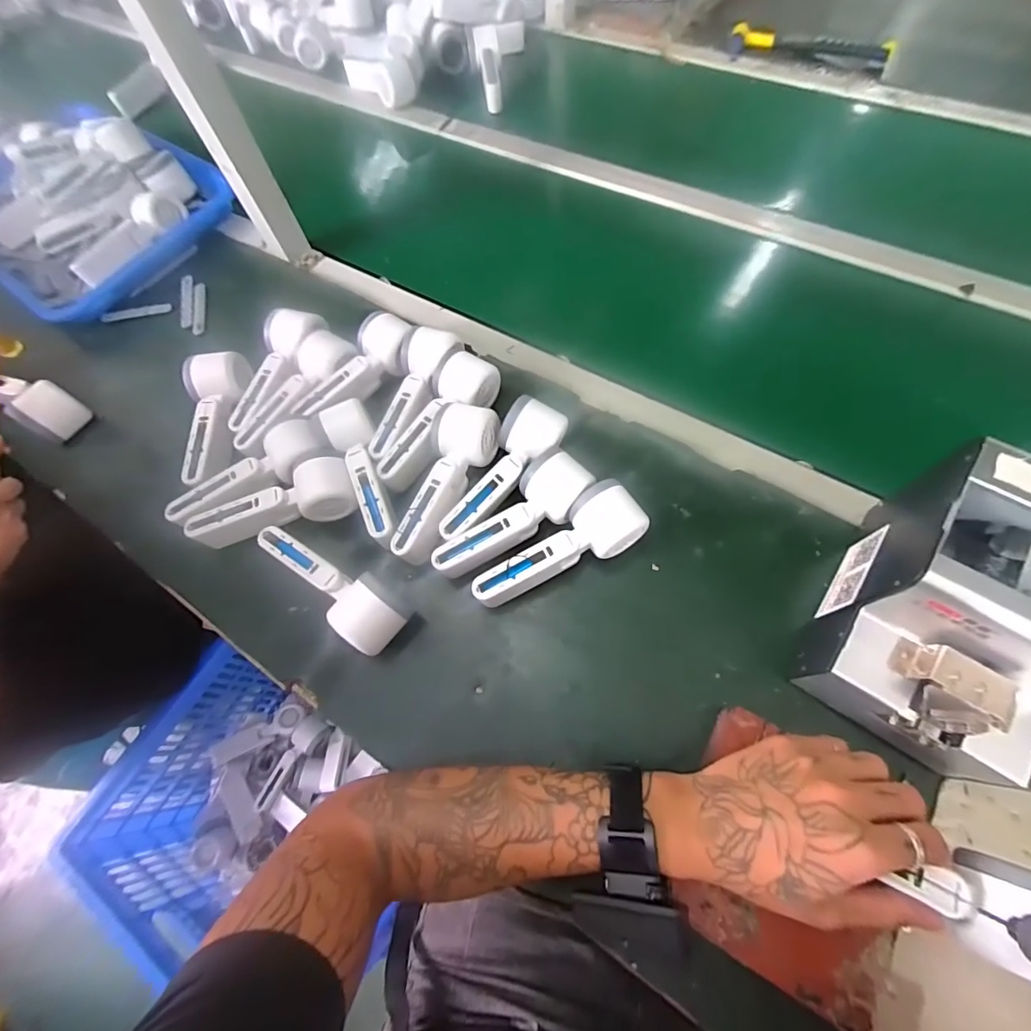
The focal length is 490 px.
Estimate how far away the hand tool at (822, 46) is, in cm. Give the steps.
Opposite edges: (729, 37), (893, 51)
Physical size across the line of sight ≈ 26.2 cm
Size in pixels = √((893 - 729)² + (51 - 37)²) = 165 px
Distance from the camera = focal length · physical size / size in pixels = 490 · 26.2 / 165 = 77.8 cm
